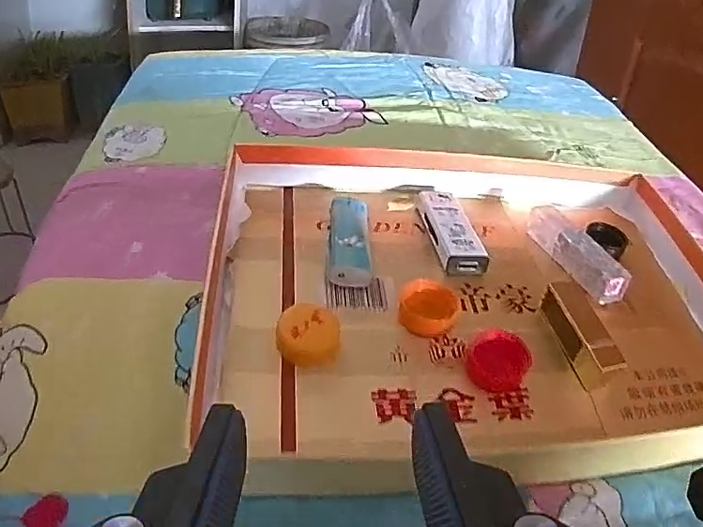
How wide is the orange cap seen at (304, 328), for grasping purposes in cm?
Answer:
2.9 centimeters
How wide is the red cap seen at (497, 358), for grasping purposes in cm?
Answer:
3.1 centimeters
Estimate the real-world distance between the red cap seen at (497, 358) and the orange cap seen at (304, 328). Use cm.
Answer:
9.2 centimeters
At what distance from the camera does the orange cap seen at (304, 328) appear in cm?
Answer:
26.3 centimeters
